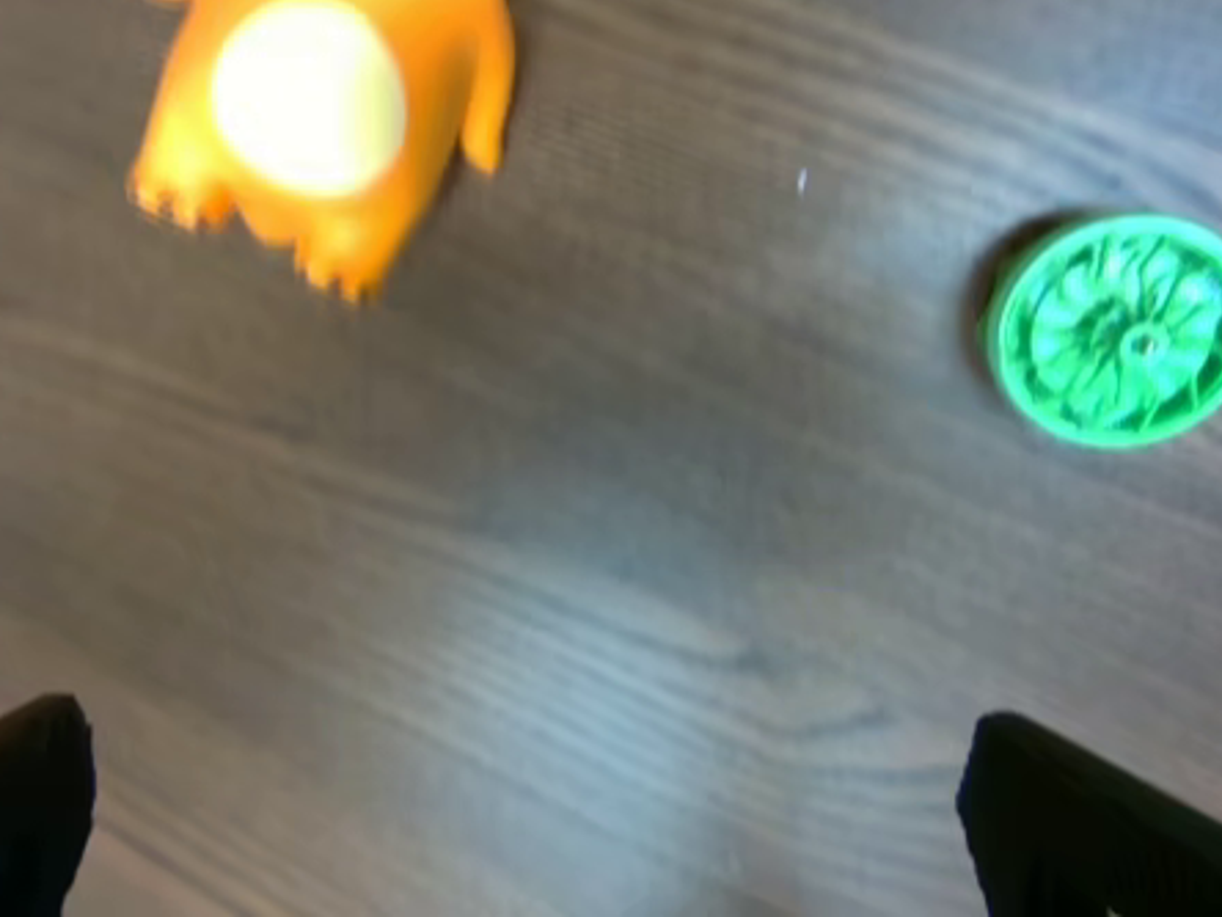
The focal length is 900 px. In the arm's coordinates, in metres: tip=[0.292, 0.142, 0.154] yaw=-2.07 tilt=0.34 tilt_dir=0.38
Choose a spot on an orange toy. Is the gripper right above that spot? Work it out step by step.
Orange toy: pixel (339, 72)
Where the gripper would land: (687, 415)
Error right in the image ~ -0.067 m
Error up in the image ~ 0.081 m
Image right, in the arm's axes = (cos(yaw), sin(yaw)) = (cos(-2.07), sin(-2.07)) = (-0.479, -0.878)
Image up, in the arm's axes = (-sin(yaw), cos(yaw)) = (0.878, -0.479)
Move = error right * image right + error up * image up = -0.067 * (-0.479, -0.878) + 0.081 * (0.878, -0.479) = (0.103, 0.020) m
Target = tip + move = (0.292, 0.142) + (0.103, 0.020) = (0.395, 0.162) m
Length of the move = sqrt(0.103**2 + 0.020**2) = 0.105 m
Lined up (within 0.02 m)? 0.105 >= 0.02, so no
